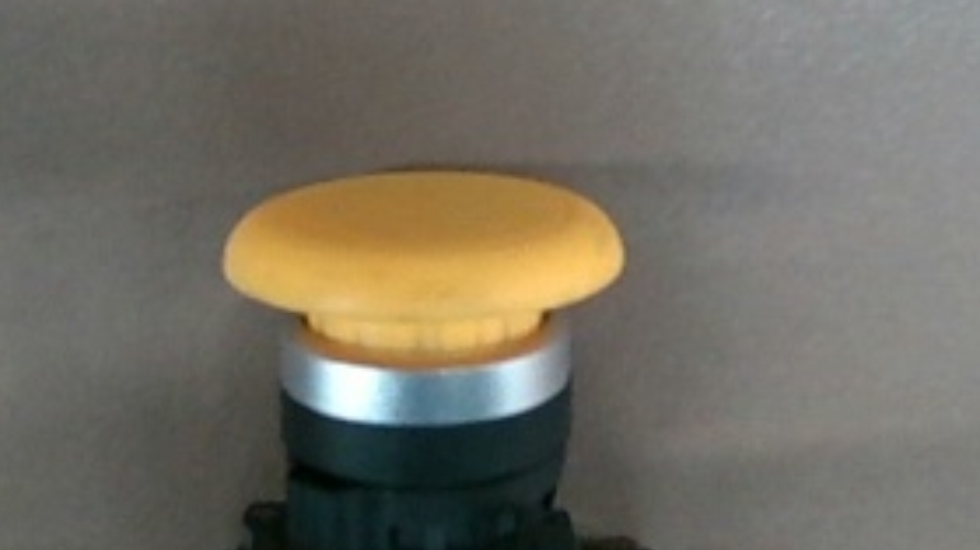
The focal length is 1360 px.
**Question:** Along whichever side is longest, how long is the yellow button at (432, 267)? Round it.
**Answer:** close to 4 cm

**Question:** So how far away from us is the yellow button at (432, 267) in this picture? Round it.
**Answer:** Maybe 13 cm.

